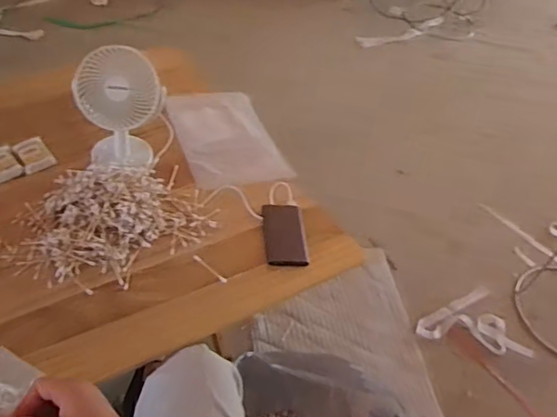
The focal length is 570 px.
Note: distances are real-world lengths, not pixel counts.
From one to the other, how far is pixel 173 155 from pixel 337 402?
1.875 ft

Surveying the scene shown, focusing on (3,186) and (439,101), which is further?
(439,101)

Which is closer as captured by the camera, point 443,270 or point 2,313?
point 2,313

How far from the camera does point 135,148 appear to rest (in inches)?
42.77

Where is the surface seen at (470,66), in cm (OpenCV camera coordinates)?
(79.8, -59.2, 249.1)

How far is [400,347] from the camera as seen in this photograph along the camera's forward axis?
1.506m

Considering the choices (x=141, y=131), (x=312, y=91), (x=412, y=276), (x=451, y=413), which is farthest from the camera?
(x=312, y=91)

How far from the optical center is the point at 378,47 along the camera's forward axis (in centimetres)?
254.2

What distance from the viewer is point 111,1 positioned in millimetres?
2665

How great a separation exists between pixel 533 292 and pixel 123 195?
4.185 feet

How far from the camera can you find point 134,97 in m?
0.970

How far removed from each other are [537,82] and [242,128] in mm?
1691

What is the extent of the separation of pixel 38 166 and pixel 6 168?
63mm

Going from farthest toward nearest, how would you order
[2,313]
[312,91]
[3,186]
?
[312,91], [3,186], [2,313]

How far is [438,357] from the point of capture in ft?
4.985

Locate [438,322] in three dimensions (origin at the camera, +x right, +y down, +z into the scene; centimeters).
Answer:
(43.1, 31.2, 157.5)

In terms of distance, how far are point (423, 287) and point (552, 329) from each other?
13.98 inches

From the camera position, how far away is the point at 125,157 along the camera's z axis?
1054mm

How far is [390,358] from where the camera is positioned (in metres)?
1.467

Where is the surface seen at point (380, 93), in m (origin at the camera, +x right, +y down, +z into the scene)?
(0.397, -0.451, 2.302)

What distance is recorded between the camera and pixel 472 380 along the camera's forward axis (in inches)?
58.24

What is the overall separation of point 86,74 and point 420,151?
1.417m

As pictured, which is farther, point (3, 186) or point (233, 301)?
point (3, 186)
